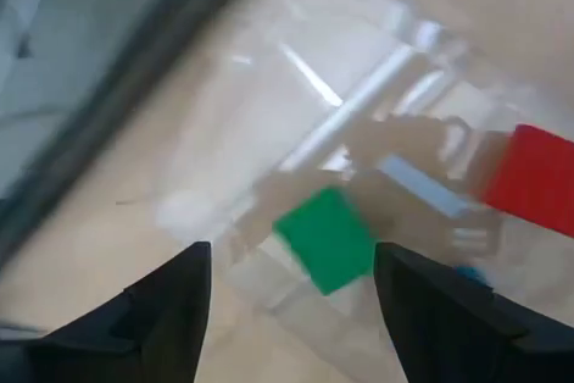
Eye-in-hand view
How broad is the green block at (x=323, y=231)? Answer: 0.029 meters
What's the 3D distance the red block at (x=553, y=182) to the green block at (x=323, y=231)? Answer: 0.081 meters
